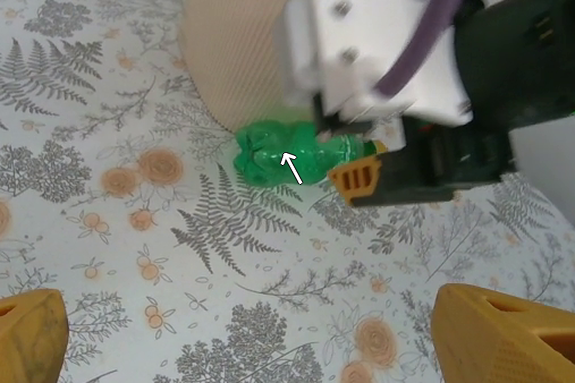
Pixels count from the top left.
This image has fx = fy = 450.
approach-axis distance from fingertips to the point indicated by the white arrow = 11.3 in
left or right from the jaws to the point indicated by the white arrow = Right
